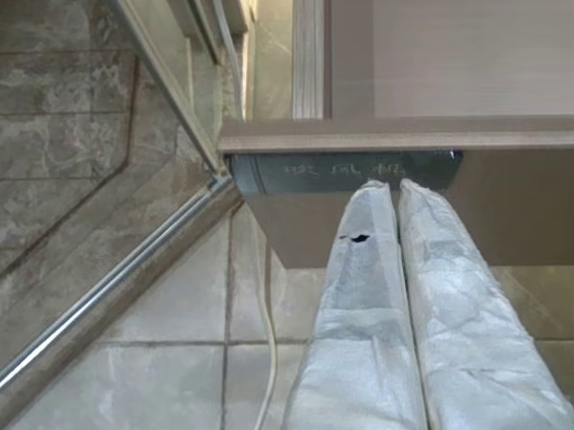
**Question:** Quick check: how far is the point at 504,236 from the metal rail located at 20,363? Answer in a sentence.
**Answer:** It comes to 494 mm.

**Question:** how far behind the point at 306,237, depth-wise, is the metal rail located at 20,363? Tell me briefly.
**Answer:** By about 303 mm.

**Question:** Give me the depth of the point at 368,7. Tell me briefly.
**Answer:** About 494 mm.

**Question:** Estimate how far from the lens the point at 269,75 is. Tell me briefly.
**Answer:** Looks like 775 mm.

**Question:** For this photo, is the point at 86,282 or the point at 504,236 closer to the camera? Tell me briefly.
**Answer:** the point at 504,236

